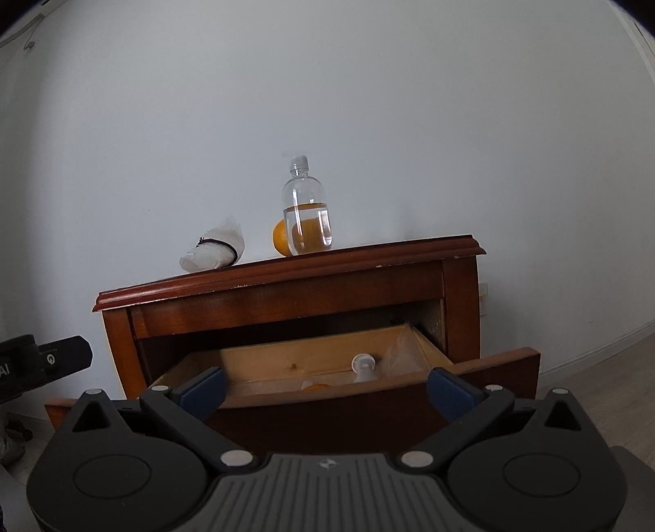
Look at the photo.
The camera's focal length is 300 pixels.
**Question:** When you look at this photo, can you tell me which of the two, the spot at pixel (333,362) or the banded white cloth roll, is positioned farther away from the camera that took it?
**Answer:** The spot at pixel (333,362).

**Question:** Point to the white wall, then give the depth in cm.
**Answer:** (328,102), 67.4 cm

**Question:** Could you estimate how far the brown wooden nightstand seen at (287,295) is from the camera?
**Answer:** About 33.1 cm.

